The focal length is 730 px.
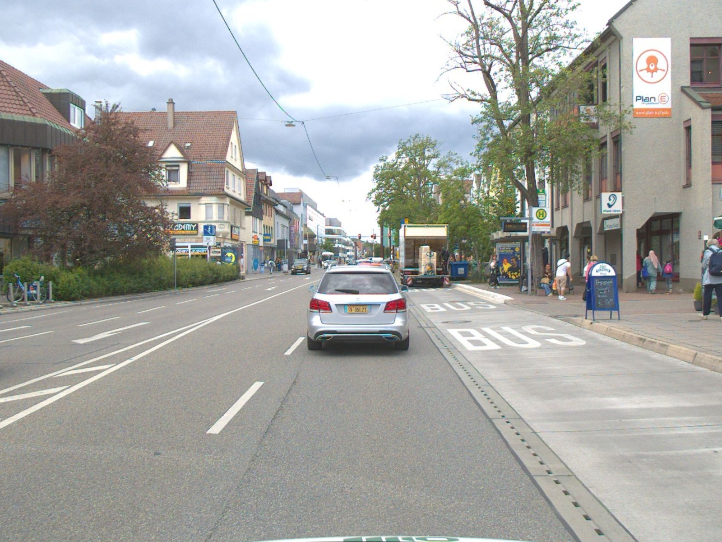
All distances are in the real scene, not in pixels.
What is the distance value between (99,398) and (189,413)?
131cm

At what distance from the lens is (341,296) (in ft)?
39.1

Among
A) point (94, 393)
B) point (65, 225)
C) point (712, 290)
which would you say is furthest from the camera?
point (65, 225)

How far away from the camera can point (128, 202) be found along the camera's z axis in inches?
1430

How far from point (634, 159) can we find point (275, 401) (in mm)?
24600

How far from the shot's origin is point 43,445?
241 inches

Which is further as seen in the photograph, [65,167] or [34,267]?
[65,167]

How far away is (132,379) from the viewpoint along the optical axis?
9.61m

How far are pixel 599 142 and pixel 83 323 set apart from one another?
64.8ft

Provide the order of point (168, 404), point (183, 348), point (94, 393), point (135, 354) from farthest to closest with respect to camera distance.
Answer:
point (183, 348) > point (135, 354) > point (94, 393) > point (168, 404)

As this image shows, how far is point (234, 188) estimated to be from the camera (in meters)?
71.8

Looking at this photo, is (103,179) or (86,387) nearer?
(86,387)

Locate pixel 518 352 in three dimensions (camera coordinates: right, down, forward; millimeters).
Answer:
(2686, 1319, 12461)

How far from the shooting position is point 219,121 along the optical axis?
7035 centimetres

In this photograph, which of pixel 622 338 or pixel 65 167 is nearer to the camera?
pixel 622 338

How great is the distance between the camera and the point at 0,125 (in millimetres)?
34995

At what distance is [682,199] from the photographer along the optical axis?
2899 centimetres

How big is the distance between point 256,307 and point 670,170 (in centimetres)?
1732

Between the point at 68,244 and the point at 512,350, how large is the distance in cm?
2355

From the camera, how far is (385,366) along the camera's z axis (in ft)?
35.7

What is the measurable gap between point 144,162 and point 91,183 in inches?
98.3

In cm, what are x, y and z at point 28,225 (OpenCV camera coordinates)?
(-1652, -214, 3621)

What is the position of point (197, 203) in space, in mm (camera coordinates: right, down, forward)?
(-14631, -5731, 65388)
